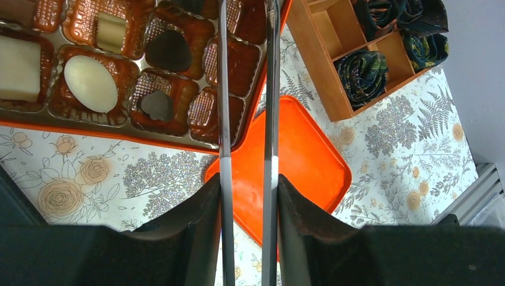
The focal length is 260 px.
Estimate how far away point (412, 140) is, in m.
0.507
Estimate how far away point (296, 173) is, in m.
0.383
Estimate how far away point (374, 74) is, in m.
0.372
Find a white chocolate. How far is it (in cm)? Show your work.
Location: (88, 77)
Edges: (76, 98), (106, 68)
Size in pixels = sqrt((106 - 76)^2 + (98 - 68)^2) = 42 px
Actual size: about 2.6 cm
Depth = focal length * actual size / size in pixels = 260 * 2.6 / 42 = 16.1 cm
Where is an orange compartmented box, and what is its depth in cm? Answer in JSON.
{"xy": [64, 28], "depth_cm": 15.6}
